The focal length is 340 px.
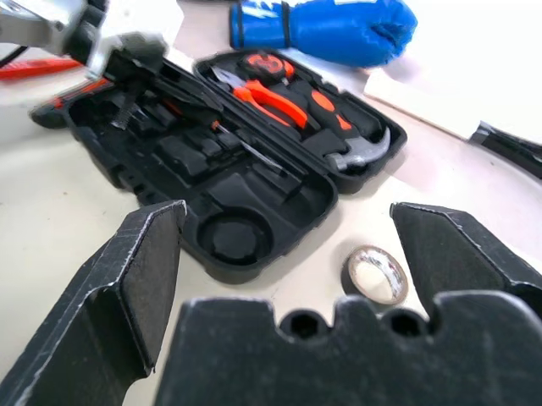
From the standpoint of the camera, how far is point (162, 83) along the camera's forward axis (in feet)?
1.006

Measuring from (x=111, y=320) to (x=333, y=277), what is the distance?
0.217 metres

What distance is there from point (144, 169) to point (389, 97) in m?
0.301

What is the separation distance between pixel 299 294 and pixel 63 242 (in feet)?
0.585

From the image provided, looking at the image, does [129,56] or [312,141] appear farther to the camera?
[312,141]

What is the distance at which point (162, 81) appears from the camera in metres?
0.307

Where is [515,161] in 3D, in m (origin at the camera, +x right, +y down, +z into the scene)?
(0.287, -0.045, 0.383)

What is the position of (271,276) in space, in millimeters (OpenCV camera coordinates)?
(3, 57, 253)

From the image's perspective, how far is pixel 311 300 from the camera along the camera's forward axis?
0.243 meters

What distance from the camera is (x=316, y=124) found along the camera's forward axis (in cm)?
36.9

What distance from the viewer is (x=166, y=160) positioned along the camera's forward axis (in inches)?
11.89

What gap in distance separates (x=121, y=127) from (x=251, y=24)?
237 millimetres

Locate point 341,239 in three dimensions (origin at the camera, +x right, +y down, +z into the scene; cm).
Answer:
(6.3, 3.3, 28.3)

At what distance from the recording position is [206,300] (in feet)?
0.167

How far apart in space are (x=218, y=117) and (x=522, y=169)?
35.1cm

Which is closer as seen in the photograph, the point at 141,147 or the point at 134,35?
the point at 134,35

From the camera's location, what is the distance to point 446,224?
75 mm

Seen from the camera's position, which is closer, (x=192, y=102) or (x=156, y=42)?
(x=156, y=42)

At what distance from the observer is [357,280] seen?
0.257 m

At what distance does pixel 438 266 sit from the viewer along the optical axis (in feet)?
0.257

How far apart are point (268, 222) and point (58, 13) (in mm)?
220
